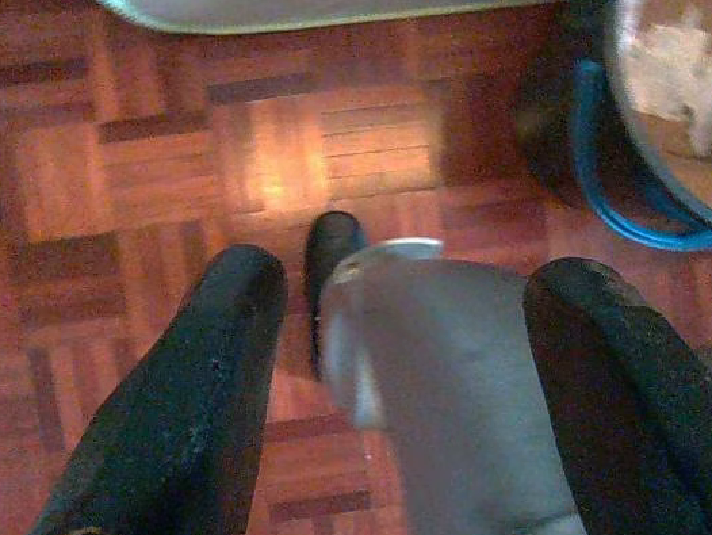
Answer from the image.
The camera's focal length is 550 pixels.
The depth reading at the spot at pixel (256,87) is sixty-one centimetres.
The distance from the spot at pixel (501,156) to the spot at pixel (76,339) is fifty-four centimetres.
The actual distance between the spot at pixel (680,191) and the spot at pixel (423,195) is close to thirty-two centimetres.
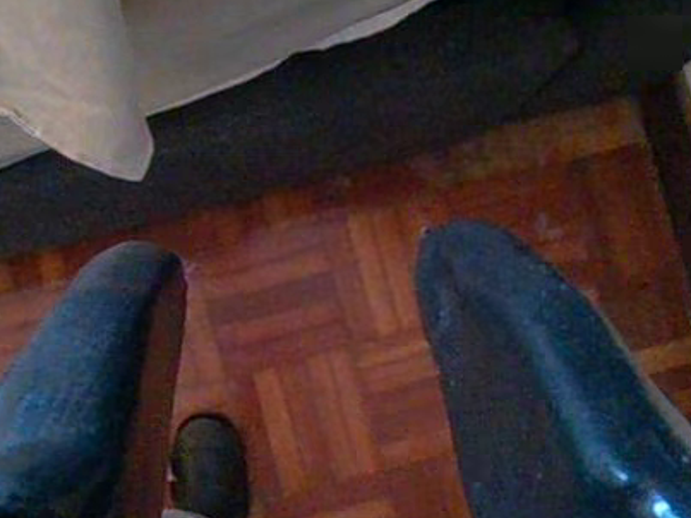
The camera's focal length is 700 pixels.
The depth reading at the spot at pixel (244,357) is seventy-three centimetres.
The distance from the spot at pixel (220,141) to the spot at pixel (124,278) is forty-one centimetres.
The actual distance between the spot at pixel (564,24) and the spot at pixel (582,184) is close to thirty-one centimetres.
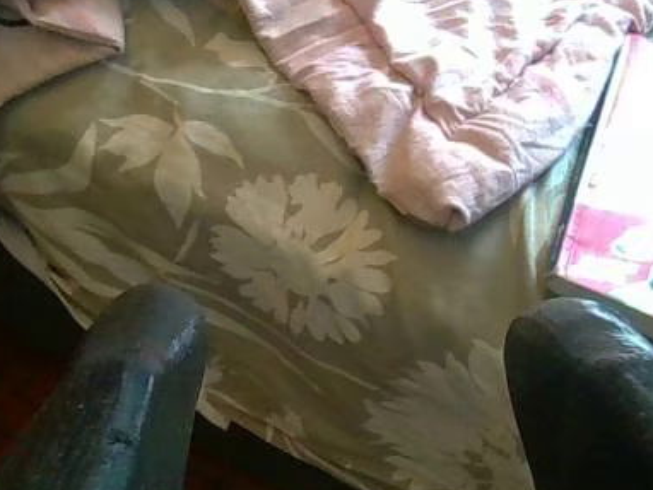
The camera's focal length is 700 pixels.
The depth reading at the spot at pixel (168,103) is thirty-nine centimetres.
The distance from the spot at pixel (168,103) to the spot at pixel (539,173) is twenty-one centimetres.
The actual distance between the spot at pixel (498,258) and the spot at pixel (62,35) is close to twenty-seven centimetres.
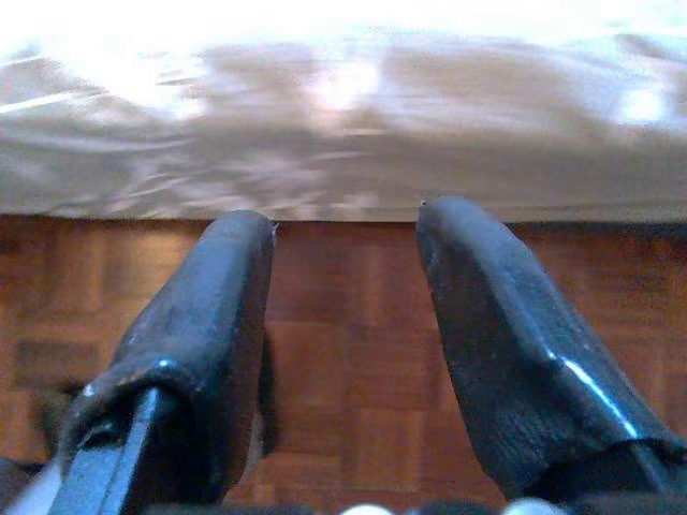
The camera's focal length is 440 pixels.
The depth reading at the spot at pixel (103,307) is sixty-seven centimetres.
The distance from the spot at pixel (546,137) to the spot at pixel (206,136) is twenty-four centimetres.
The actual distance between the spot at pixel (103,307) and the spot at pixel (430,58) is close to sixty-two centimetres.
